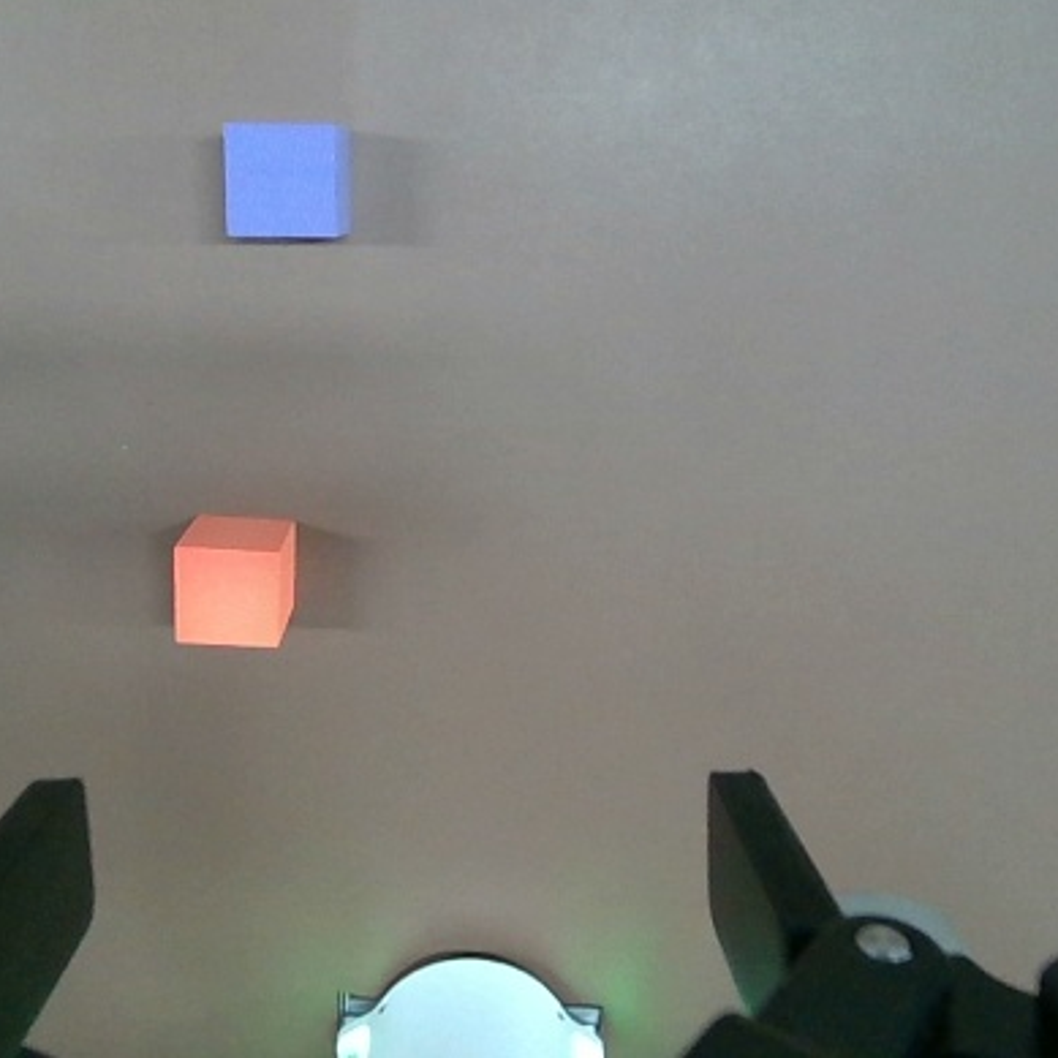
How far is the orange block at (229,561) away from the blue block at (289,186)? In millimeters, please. 217
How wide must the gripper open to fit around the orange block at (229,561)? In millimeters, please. 67
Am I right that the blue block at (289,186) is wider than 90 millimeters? no
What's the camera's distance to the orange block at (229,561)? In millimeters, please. 609
